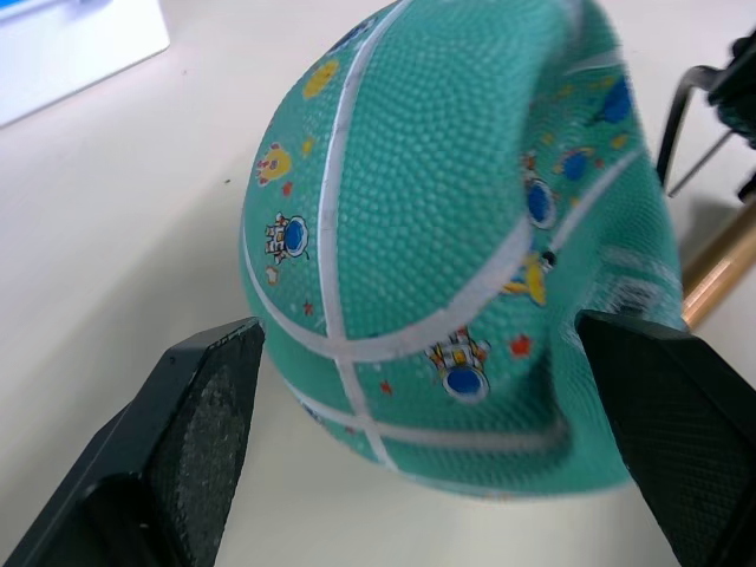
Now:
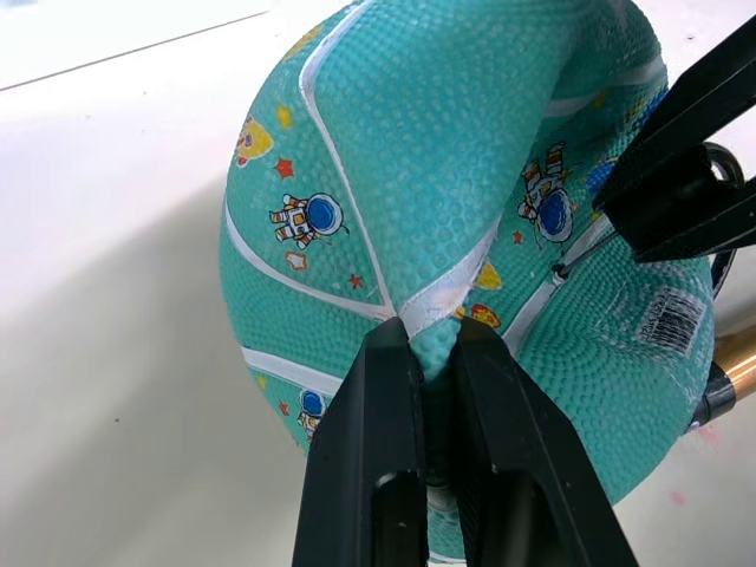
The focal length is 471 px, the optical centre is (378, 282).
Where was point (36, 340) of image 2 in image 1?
[41, 440]
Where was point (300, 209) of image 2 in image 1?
moved
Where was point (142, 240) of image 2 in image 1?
[125, 310]
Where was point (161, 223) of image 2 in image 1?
[139, 289]
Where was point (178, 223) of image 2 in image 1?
[158, 285]
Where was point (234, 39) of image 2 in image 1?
[157, 83]
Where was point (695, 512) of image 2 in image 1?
hidden
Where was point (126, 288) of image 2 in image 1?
[124, 363]
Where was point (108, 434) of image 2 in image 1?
hidden
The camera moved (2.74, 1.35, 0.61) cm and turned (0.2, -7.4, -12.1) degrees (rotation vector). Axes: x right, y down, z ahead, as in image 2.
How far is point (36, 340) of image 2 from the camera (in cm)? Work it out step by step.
Match in image 1: (41, 440)
Lens distortion: small
Corrected for the turn = (41, 440) rotated by (-0.2, 7.4, 12.1) degrees = (102, 367)
Disparity in x = 102 - 36 = 66 px
Pixels from centre = 102 - 378 = -276 px
Depth = (focal length * move right - pixels from centre * move ahead) / disparity = (471 * 2.74 - (-276) * 0.61) / 66 = (1290.54 - (-168.36)) / 66 = 1458.9 / 66 = 22.1 cm
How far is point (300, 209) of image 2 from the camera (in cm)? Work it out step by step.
Match in image 1: it moved, so can't triangulate
Estimated depth ≈ 11.3 cm
